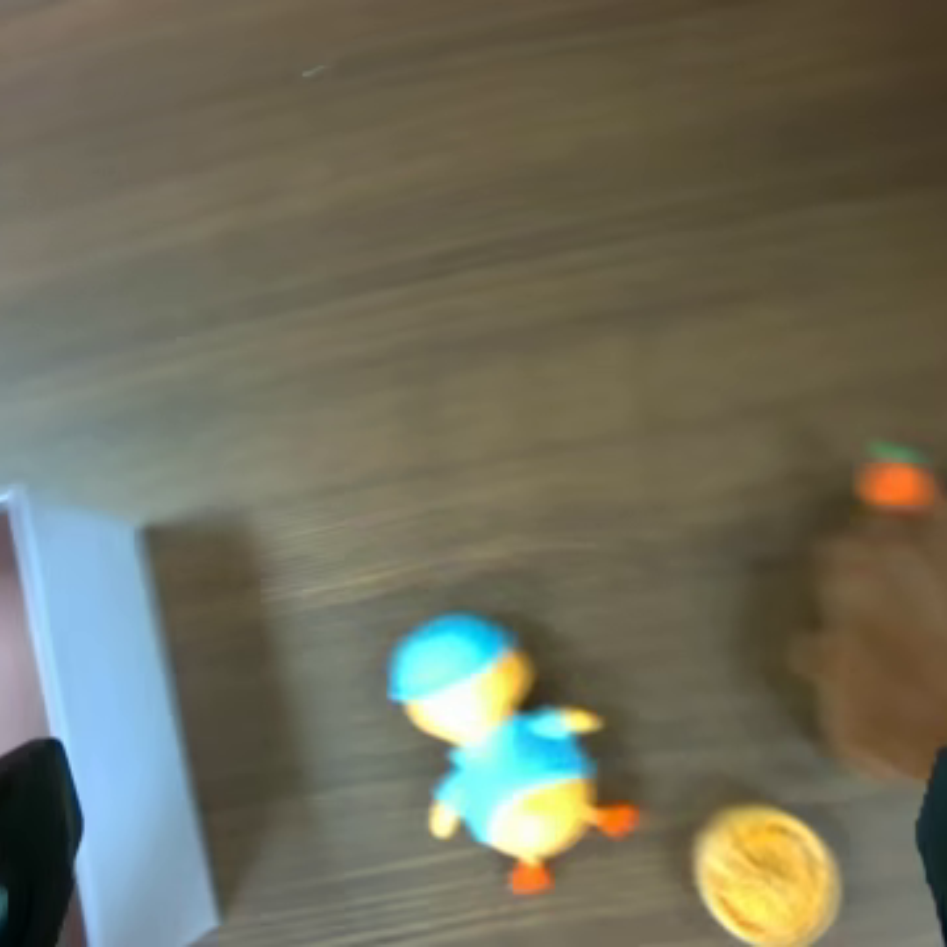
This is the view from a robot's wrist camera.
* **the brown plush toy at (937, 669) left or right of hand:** right
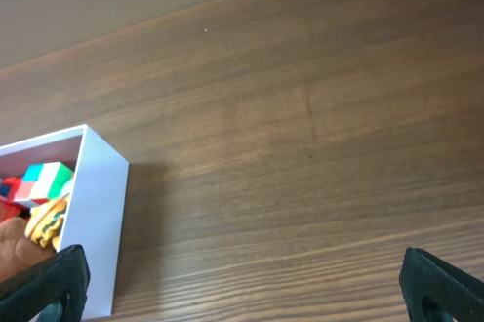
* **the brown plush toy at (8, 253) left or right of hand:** left
